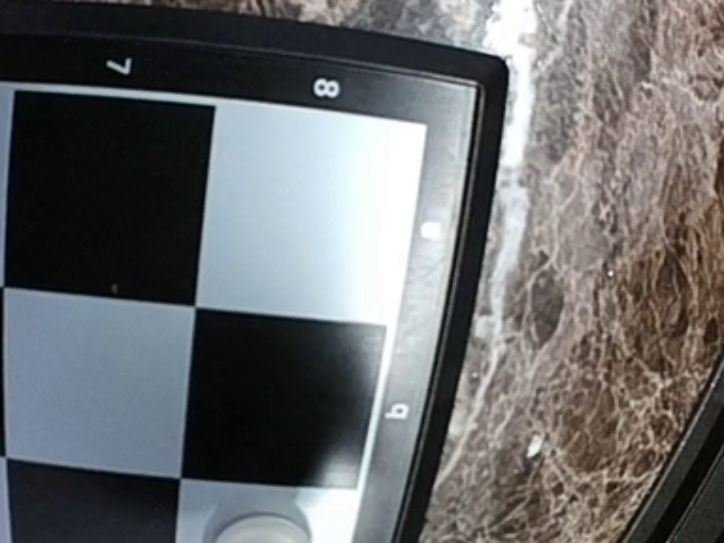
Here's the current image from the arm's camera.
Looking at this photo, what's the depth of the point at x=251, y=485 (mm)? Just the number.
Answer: 108
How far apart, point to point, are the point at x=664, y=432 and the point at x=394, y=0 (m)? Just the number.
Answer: 0.117
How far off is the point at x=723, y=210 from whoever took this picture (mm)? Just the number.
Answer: 136
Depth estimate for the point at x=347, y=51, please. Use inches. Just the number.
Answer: 3.8
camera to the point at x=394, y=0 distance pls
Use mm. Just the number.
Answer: 110
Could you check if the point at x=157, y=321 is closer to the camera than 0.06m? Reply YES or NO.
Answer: NO
